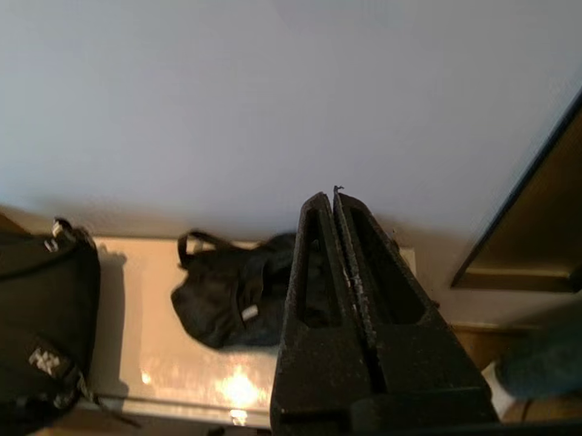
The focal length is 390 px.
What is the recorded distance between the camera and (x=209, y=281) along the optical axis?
0.76 meters

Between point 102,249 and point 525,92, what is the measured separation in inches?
35.01

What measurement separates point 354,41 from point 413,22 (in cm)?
6.2

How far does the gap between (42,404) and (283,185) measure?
52.3cm

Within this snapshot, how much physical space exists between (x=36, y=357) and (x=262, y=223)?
457 mm

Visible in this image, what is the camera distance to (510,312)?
119.3cm

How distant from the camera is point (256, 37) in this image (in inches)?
17.19

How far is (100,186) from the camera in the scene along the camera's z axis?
0.75 meters

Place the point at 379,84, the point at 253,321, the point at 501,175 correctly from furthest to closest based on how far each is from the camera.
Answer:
the point at 253,321 > the point at 501,175 > the point at 379,84

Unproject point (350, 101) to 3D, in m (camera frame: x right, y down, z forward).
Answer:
(0.076, -0.149, 0.505)

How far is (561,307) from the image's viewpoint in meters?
1.12

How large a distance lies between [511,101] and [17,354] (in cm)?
79.9

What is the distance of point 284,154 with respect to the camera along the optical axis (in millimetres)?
608

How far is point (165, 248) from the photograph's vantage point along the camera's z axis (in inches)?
35.42

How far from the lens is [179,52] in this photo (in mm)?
464

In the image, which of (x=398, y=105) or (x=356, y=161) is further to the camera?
(x=356, y=161)

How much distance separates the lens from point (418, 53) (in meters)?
0.43

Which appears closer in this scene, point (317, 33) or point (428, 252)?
point (317, 33)

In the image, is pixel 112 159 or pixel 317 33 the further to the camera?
pixel 112 159

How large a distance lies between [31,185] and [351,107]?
2.153 feet

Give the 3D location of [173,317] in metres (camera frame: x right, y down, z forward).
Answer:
(-0.245, 0.209, 0.814)

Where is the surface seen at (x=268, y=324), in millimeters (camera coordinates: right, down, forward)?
(-38, 185, 678)

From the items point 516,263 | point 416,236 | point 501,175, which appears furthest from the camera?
point 516,263
